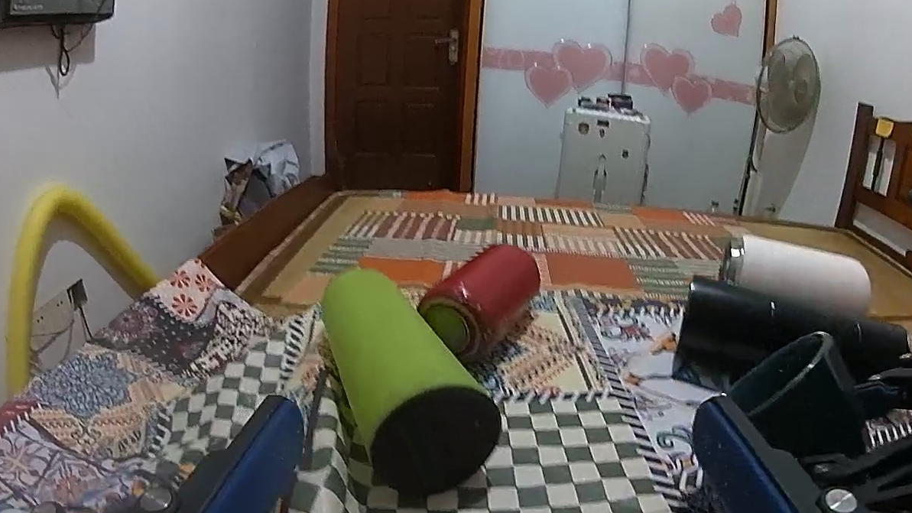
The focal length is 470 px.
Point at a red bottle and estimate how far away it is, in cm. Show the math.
Position in the image: (470, 309)
Opposite edges: (461, 266), (511, 328)
Span in the image = sqrt((511 - 461)^2 + (328 - 266)^2) = 80 px
Real span ≈ 5.5 cm
Depth = focal length * real span / span in the image = 470 * 5.5 / 80 = 32.3 cm
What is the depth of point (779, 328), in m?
0.283
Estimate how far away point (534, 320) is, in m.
0.392
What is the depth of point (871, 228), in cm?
136.9
